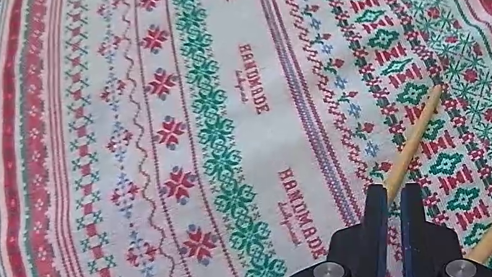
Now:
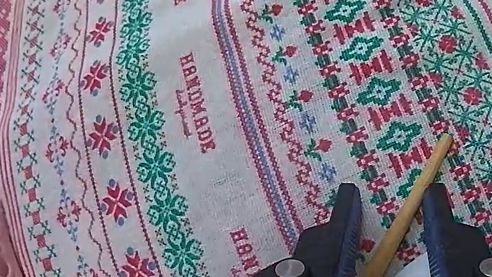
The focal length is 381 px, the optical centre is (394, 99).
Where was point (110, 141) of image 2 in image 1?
[210, 249]
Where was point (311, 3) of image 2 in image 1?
[399, 123]
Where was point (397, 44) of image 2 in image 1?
[474, 158]
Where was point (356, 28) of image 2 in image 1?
[439, 145]
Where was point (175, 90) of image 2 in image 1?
[277, 202]
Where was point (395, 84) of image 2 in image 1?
[475, 192]
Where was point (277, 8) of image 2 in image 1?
[369, 126]
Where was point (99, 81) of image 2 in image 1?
[186, 190]
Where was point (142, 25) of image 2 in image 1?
[224, 133]
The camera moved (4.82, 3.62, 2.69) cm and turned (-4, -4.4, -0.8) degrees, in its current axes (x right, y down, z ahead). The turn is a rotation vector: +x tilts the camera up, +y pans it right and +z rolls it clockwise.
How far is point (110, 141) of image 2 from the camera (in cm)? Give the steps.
Same point in image 1: (210, 249)
Lens distortion: too large to triangulate
Estimated depth ≈ 12.5 cm
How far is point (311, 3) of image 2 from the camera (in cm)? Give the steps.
Same point in image 1: (399, 123)
Lens distortion: small
With the camera's turn undone = (399, 123) rotated by (4, 4.4, 0.8) degrees = (428, 97)
Shift in x = 428 - 311 = 117 px
Pixels from centre = 428 - 394 = 34 px
Depth = (focal length × move right - pixels from centre × move ahead) / shift = (381 × 4.82 - 34 × 2.69) / 117 = (1836.42 - 91.46) / 117 = 1744.96 / 117 = 14.9 cm
